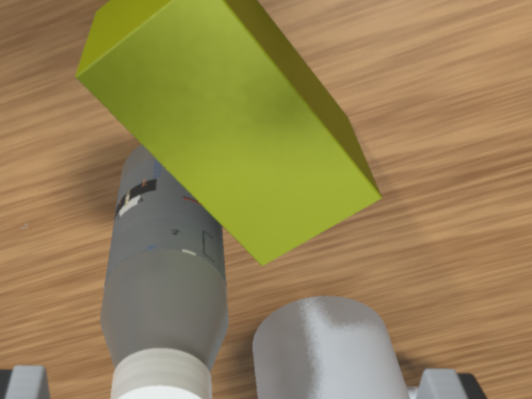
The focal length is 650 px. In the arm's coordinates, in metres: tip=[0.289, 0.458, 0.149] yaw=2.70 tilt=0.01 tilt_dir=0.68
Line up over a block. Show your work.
Block: at (226, 101)
Where the gripper would land: (214, 129)
Error right in the picture ~ 0.004 m
Error up in the picture ~ 0.011 m
Picture right, in the arm's axes = (cos(yaw), sin(yaw)) = (cos(2.70), sin(2.70)) = (-0.904, 0.427)
Picture up, in the arm's axes = (-sin(yaw), cos(yaw)) = (-0.427, -0.904)
Move = error right * picture right + error up * picture up = 0.004 * (-0.904, 0.427) + 0.011 * (-0.427, -0.904) = (-0.008, -0.008) m
New position = tip + move = (0.289, 0.458) + (-0.008, -0.008) = (0.281, 0.450) m
Length of the move = sqrt((-0.008)**2 + (-0.008)**2) = 0.011 m
Lined up before the move (within 0.02 m)? 0.011 < 0.02, so yes
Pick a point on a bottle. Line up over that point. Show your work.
Bottle: at (162, 287)
Where the gripper would land: (214, 129)
Error right in the picture ~ -0.016 m
Error up in the picture ~ -0.039 m
Picture right, in the arm's axes = (cos(yaw), sin(yaw)) = (cos(2.70), sin(2.70)) = (-0.904, 0.427)
Picture up, in the arm's axes = (-sin(yaw), cos(yaw)) = (-0.427, -0.904)
Move = error right * picture right + error up * picture up = -0.016 * (-0.904, 0.427) + (-0.039) * (-0.427, -0.904) = (0.031, 0.028) m
New position = tip + move = (0.289, 0.458) + (0.031, 0.028) = (0.320, 0.486) m
Length of the move = sqrt(0.031**2 + 0.028**2) = 0.042 m
Lined up before the move (within 0.02 m)? 0.042 >= 0.02, so no
